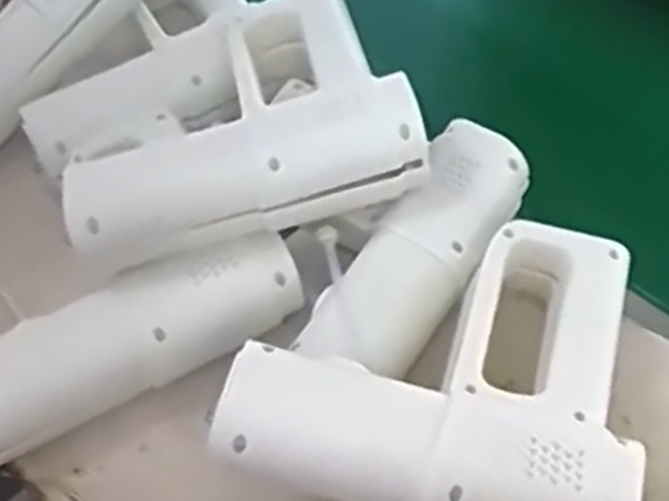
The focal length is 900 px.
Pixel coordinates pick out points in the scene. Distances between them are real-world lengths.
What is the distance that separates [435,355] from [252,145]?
16.5cm

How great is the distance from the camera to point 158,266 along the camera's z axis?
0.545 m

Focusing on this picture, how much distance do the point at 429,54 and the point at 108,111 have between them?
1.883 ft

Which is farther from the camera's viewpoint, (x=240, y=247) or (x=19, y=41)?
(x=19, y=41)

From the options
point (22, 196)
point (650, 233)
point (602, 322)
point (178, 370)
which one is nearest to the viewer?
point (602, 322)

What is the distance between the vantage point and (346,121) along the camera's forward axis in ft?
1.696

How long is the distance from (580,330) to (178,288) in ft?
0.770

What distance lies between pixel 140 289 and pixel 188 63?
0.195 metres

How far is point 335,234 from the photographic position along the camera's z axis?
572mm

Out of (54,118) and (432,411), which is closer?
(432,411)

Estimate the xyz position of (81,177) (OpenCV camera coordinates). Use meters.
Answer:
(-0.143, -0.042, 0.517)

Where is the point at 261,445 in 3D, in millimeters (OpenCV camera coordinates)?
(-35, 93, 432)

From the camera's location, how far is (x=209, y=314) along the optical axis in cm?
54.1

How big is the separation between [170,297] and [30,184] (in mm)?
166

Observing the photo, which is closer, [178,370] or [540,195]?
[178,370]

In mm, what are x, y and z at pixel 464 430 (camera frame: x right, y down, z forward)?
(64, 89, 440)

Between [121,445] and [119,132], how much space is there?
218mm

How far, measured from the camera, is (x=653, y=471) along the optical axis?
1.620 ft

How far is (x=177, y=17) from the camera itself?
80.5 cm

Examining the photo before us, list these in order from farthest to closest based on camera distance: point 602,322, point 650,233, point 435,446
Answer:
point 650,233 > point 602,322 > point 435,446

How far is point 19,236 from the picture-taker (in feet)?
2.141

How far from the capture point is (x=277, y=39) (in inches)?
24.84

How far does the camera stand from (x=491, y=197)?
1.862ft
